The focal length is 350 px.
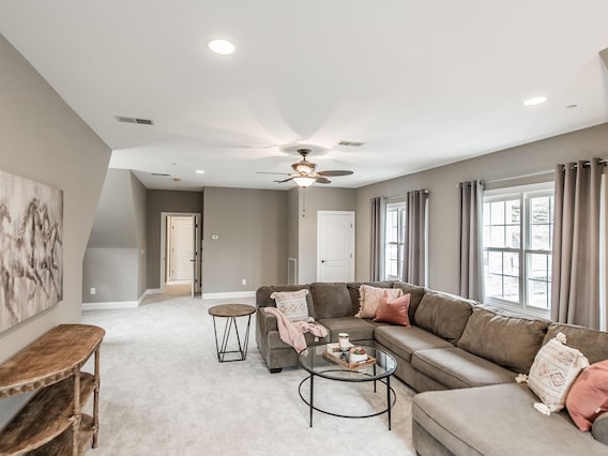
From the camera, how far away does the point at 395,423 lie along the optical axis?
286cm

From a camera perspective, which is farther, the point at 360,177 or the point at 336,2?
the point at 360,177

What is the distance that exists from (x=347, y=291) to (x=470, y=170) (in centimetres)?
237

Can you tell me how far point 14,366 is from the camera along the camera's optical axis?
6.31 ft

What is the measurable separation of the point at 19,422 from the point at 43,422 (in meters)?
0.15

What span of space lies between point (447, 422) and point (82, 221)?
353 cm

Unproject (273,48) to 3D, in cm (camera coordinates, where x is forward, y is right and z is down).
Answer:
(201, -17, -103)

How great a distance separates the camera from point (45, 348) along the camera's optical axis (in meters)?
2.24

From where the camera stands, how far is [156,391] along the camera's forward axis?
3457mm

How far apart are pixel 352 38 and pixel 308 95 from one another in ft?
2.69

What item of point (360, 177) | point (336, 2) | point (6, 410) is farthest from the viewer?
point (360, 177)

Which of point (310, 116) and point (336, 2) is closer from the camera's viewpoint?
point (336, 2)

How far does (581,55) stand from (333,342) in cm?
332

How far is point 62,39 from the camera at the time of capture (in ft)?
6.35

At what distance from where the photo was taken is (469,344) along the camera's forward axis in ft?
10.7

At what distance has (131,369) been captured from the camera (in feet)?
13.1

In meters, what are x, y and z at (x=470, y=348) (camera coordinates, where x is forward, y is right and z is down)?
(3.25, 1.56, 1.12)

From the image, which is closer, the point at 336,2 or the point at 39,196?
the point at 336,2

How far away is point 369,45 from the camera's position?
6.43ft

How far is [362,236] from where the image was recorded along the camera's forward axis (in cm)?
779

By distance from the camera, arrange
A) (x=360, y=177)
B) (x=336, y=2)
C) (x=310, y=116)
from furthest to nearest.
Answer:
1. (x=360, y=177)
2. (x=310, y=116)
3. (x=336, y=2)

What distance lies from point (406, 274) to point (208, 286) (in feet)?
14.7

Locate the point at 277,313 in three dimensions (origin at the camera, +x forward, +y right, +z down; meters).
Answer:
(4.05, -0.30, 0.99)
